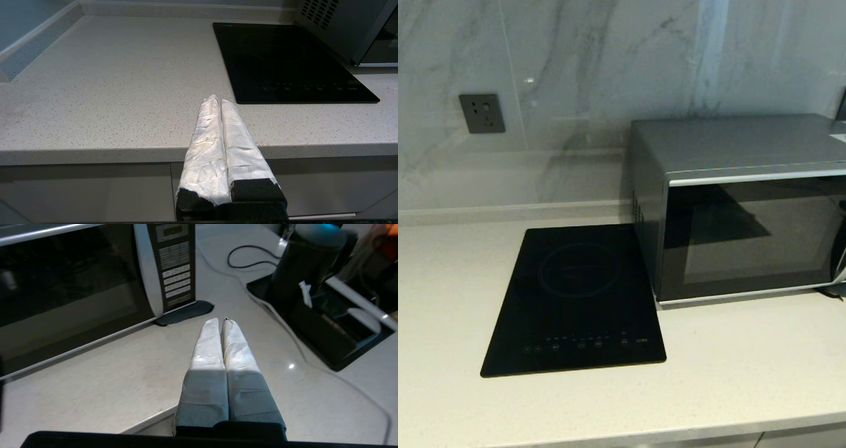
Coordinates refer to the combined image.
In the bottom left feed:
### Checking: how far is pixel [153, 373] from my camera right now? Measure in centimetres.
~45.9 cm

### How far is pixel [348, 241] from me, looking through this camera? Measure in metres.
~0.449 m

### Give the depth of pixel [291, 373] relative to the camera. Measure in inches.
~18.7 in

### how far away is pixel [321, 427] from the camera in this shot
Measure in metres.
~0.408 m

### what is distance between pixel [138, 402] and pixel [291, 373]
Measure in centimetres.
~35.6 cm

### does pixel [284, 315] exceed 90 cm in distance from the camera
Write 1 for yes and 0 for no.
0

